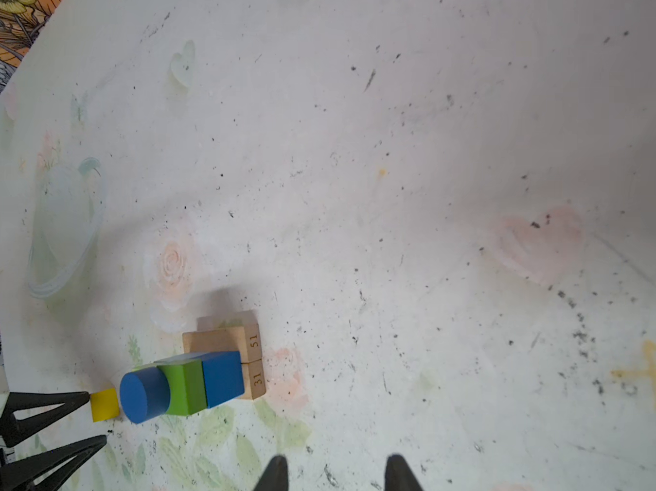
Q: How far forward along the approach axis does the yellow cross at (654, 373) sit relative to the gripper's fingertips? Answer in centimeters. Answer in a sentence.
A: The yellow cross at (654, 373) lies ahead of the gripper tips, along the gripper axis, by 4.1 centimeters.
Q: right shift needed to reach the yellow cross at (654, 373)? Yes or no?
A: Yes.
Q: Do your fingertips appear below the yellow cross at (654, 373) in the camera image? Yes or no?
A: Yes.
